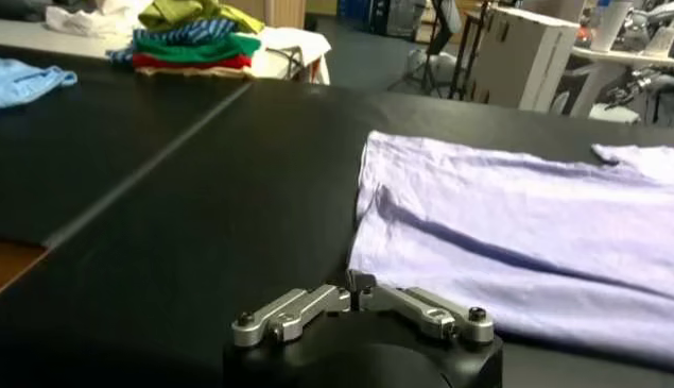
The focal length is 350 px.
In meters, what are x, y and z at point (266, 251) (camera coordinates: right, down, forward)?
(-0.059, 0.048, 0.294)

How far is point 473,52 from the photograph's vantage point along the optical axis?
7.009 ft

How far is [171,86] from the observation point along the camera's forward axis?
616mm

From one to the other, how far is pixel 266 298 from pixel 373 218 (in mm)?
124

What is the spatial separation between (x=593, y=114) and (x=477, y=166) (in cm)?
275.0

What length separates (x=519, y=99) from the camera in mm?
1322

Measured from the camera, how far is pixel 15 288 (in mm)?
241

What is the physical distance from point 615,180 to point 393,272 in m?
0.354

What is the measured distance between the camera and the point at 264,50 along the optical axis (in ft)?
2.905

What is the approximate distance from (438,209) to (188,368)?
0.256 m

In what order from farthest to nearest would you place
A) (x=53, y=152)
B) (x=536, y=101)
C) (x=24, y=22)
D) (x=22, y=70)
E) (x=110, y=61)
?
(x=536, y=101), (x=24, y=22), (x=110, y=61), (x=22, y=70), (x=53, y=152)

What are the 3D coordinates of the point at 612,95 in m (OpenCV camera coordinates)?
(1.613, -0.576, 2.019)

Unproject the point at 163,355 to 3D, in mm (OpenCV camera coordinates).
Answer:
(-105, 98, 210)

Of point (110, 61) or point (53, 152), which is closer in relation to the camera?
point (53, 152)

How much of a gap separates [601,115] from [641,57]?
61.41 inches

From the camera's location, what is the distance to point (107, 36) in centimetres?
86.3

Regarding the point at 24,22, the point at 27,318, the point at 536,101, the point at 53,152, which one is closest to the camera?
the point at 27,318

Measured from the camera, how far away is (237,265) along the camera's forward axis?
277 millimetres

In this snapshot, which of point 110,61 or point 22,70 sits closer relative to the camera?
point 22,70

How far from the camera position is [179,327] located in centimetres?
22.7

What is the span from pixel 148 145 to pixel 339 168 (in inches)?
9.47

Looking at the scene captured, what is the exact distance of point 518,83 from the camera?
4.403 feet

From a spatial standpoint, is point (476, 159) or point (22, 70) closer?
point (476, 159)
